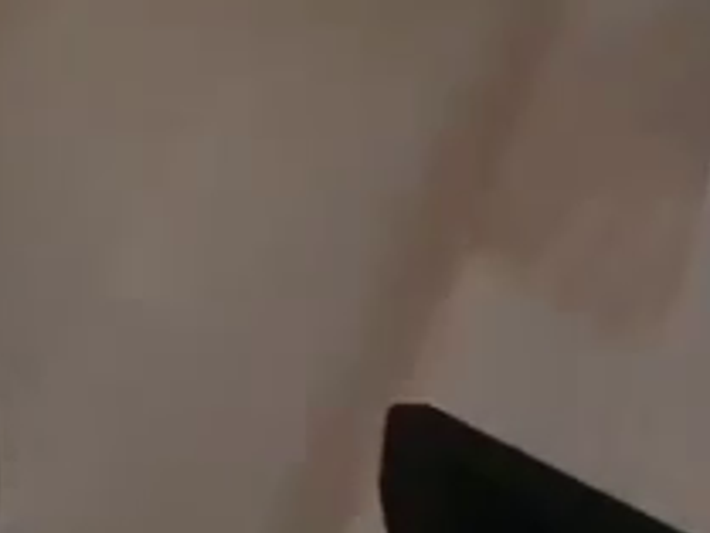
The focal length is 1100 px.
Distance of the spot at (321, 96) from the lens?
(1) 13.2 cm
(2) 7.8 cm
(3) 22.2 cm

3

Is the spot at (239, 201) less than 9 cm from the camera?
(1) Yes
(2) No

2

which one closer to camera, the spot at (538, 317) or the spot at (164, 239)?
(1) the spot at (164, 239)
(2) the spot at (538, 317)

1

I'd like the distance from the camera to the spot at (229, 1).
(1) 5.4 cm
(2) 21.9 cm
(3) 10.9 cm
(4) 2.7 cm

2

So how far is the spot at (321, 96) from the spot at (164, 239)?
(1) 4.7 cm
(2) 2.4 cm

1

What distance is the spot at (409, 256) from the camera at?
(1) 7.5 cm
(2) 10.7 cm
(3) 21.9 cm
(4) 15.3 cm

3

